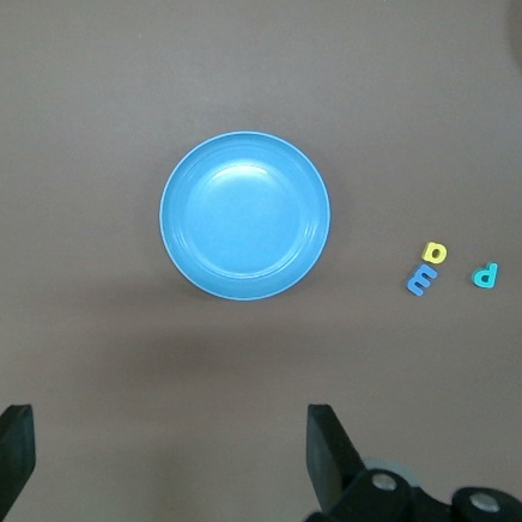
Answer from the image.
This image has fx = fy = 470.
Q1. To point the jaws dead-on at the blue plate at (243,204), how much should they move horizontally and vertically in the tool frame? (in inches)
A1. Right: 2.4 inches / up: 2.8 inches.

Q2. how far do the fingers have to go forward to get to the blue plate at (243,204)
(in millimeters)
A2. Roughly 399 millimeters.

